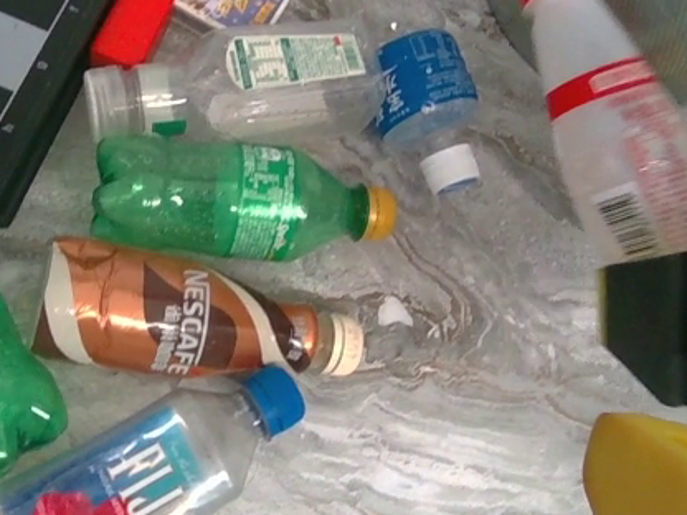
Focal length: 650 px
From the camera's perspective, should a hand pushing the red block at (136, 23) sideways away from the gripper start on its right or left side?
Answer:
right
If you scatter-plot the objects' pixel coordinates on matplotlib's default y-up axes without inverting them, which of the red block at (136, 23) or the brown bottle at (132, 309) is plotted lower?
Answer:
the red block
In a left-right flipped copy of this image, is the red block at (136, 23) to the left or right of the gripper?
Answer:
right
